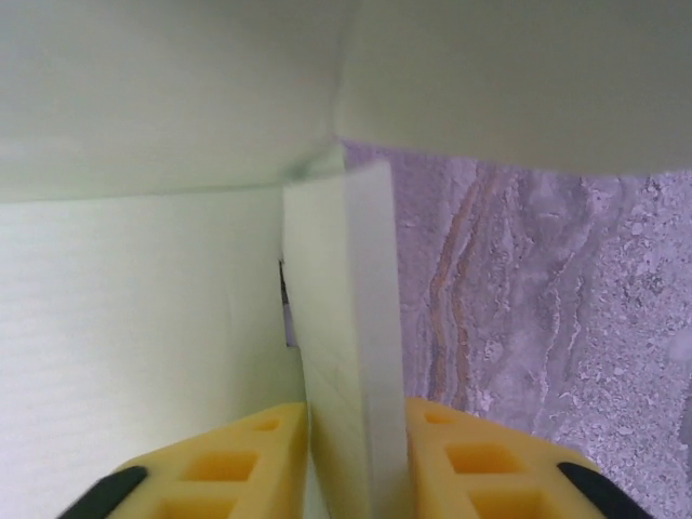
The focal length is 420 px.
(1) Please tell me the depth of the box seen at <346, 324> as seen from the camera.
Solution: 7.1 centimetres
(2) Please tell me the depth of the point at <92, 255> as seen from the camera.
Solution: 9.5 centimetres
(3) Please tell me the depth of the point at <234, 470> as seen from the camera.
Solution: 7.2 centimetres
